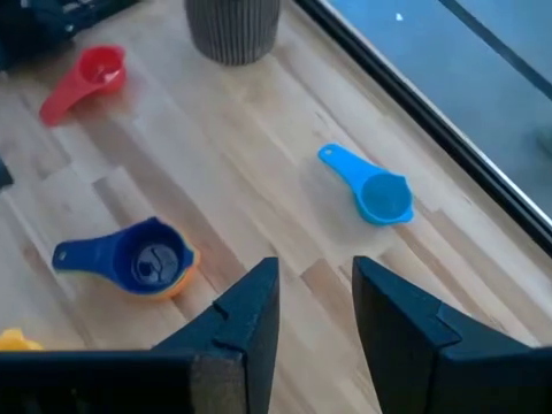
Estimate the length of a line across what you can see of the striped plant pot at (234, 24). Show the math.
Real size ≈ 11.5 cm
Edges: (191, 32), (275, 32)
Size in the image = 275 − 191 = 84 px
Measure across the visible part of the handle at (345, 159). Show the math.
Real size ≈ 6.9 cm
Edges: (330, 144), (367, 180)
Size in the image = √((367 − 330)² + (180 − 144)²) = 52 px
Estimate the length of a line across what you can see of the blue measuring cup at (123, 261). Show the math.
Real size ≈ 6.3 cm
Edges: (117, 284), (135, 225)
Size in the image = √((135 − 117)² + (284 − 225)²) = 62 px
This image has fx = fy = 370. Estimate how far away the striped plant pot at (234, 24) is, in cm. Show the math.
Distance = focal length × real size ÷ size in the image = 370 × 11.5 ÷ 84 = 50.7 cm
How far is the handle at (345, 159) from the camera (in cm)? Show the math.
Distance = focal length × real size ÷ size in the image = 370 × 6.9 ÷ 52 = 49.1 cm
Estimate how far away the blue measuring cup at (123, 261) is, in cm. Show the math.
Distance = focal length × real size ÷ size in the image = 370 × 6.3 ÷ 62 = 37.6 cm
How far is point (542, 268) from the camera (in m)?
0.479
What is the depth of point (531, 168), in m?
1.538
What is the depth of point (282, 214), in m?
0.473
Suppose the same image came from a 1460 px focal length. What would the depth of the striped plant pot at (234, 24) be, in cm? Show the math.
Distance = focal length × real size ÷ size in the image = 1460 × 11.5 ÷ 84 = 199.9 cm
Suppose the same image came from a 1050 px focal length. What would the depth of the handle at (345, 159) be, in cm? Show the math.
Distance = focal length × real size ÷ size in the image = 1050 × 6.9 ÷ 52 = 139.3 cm
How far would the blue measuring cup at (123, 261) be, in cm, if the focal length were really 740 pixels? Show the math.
Distance = focal length × real size ÷ size in the image = 740 × 6.3 ÷ 62 = 75.2 cm
